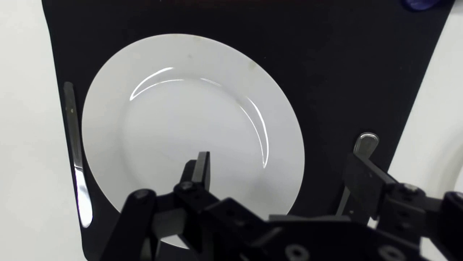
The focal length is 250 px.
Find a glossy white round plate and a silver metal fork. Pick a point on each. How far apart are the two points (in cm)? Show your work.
Glossy white round plate: pixel (173, 127), depth ~ 27.2 cm
Silver metal fork: pixel (366, 145), depth ~ 23.9 cm
Gap in the image plane ~ 19.4 cm
Depth gap = 27.2 - 23.9 = 3.3 cm
Distance = sqrt(gap in the image plane**2 + depth gap**2) = sqrt(19.4**2 + 3.3**2) = 19.7 cm
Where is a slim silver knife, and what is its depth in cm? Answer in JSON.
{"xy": [76, 156], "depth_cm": 32.6}
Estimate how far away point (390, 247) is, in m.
0.070
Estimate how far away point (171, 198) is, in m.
0.114
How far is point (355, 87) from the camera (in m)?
0.225
